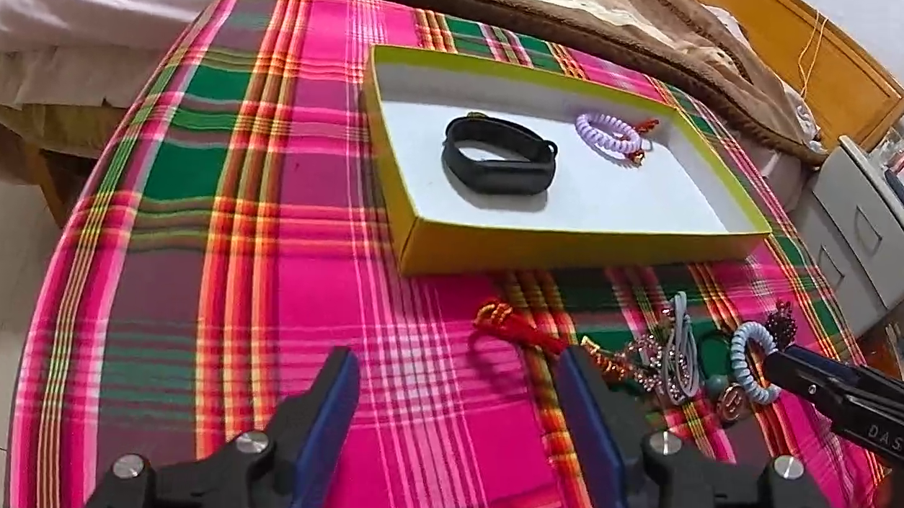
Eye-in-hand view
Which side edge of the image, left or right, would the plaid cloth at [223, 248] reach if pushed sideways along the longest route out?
Right.
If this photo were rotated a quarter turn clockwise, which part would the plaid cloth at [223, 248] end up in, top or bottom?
Top.
